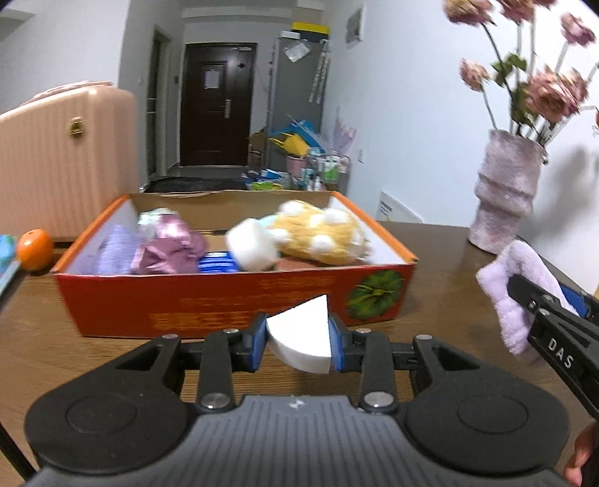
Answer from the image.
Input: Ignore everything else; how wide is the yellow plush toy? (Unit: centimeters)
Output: 5.0 cm
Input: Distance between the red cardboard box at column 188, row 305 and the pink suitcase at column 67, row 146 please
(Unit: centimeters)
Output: 29.0 cm
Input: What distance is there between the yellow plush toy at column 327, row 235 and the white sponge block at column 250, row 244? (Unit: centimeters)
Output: 8.2 cm
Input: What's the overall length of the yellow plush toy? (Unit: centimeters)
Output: 10.0 cm
